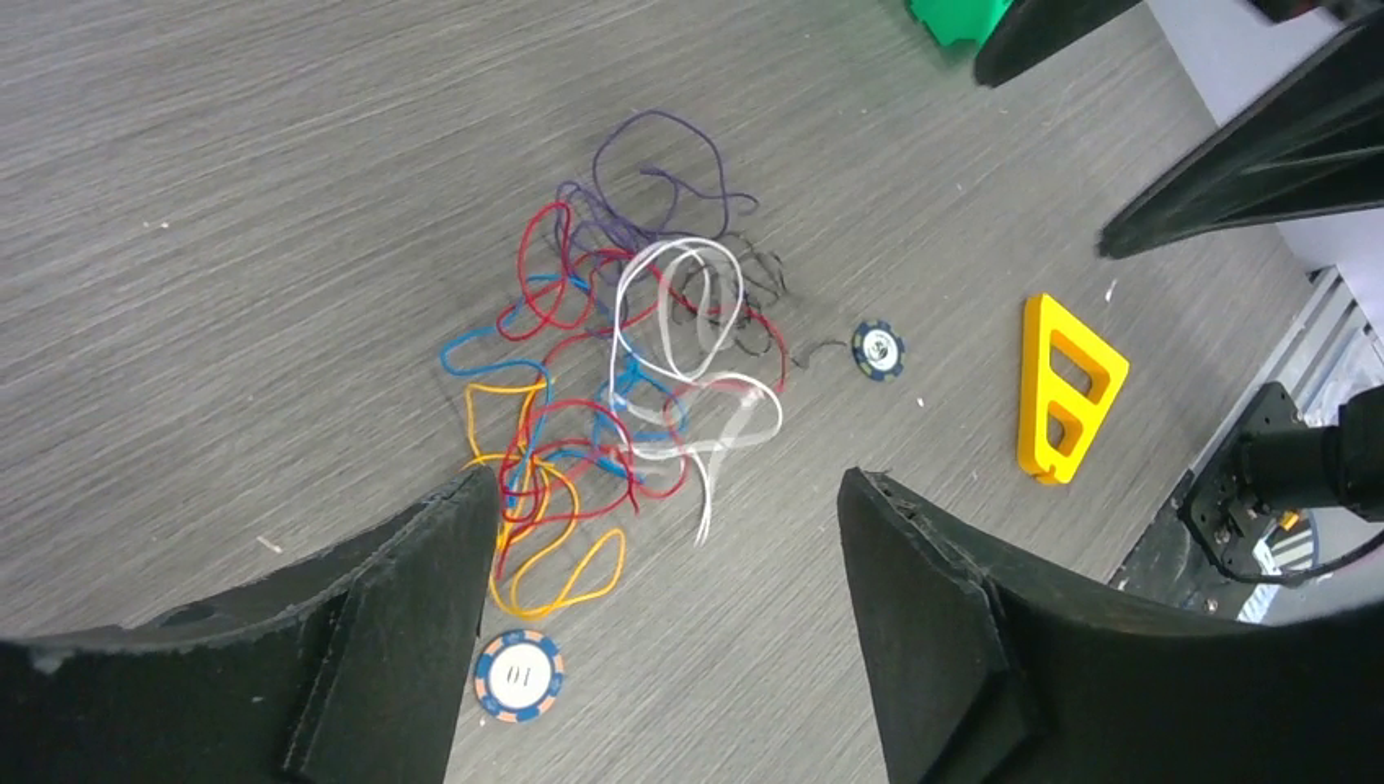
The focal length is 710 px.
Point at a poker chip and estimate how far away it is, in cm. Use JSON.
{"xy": [521, 660], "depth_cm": 32.3}
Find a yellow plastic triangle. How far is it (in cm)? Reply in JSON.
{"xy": [1050, 399], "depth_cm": 48.7}
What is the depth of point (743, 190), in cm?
43.3
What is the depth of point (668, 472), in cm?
37.5
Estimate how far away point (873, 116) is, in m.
0.493
